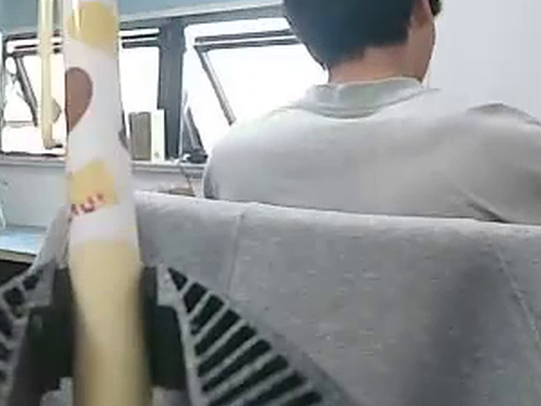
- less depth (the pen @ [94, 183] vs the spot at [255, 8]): the pen @ [94, 183]
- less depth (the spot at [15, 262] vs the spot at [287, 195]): the spot at [287, 195]
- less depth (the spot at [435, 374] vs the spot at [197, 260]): the spot at [435, 374]
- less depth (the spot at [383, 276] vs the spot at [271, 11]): the spot at [383, 276]
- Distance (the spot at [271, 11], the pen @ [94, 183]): 2.32 m
